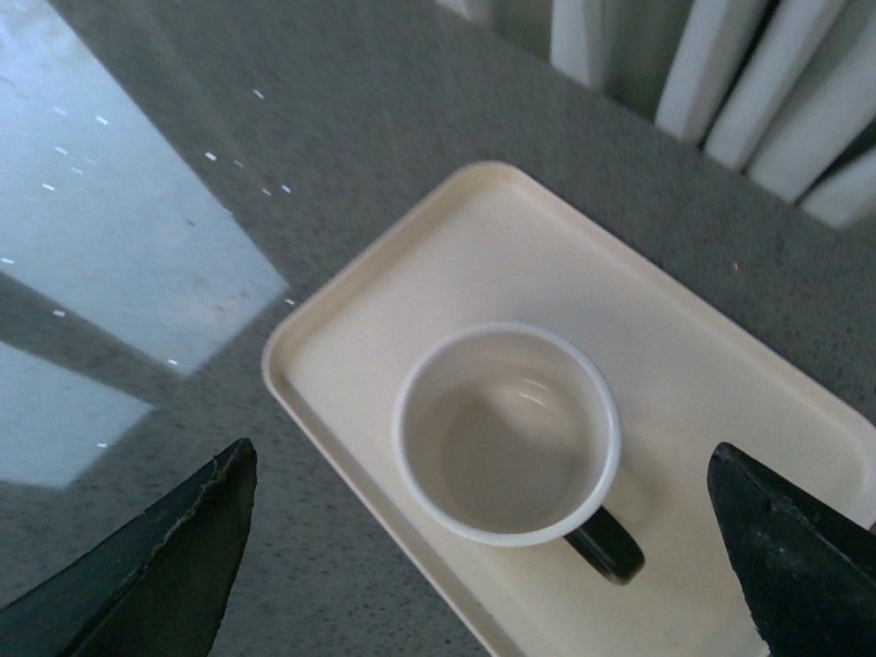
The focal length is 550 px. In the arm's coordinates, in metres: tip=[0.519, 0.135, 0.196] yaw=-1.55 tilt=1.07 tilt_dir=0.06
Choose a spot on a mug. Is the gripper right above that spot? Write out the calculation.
Mug: pixel (507, 427)
Spot straight below the gripper: (478, 597)
Offset right in the image ≈ 0.021 m
Offset up in the image ≈ 0.099 m
Image right, in the arm's axes = (cos(yaw), sin(yaw)) = (cos(-1.55), sin(-1.55)) = (0.021, -1.000)
Image up, in the arm's axes = (-sin(yaw), cos(yaw)) = (1.000, 0.021)
Move = offset right × image right + offset up × image up = 0.021 × (0.021, -1.000) + 0.099 × (1.000, 0.021) = (0.099, -0.019) m
Target = tip + move = (0.519, 0.135) + (0.099, -0.019) = (0.618, 0.116) m
Length of the move = √(0.099² + (-0.019)²) = 0.101 m
Lined up (within 0.02 m)? 0.101 ≥ 0.02, so no
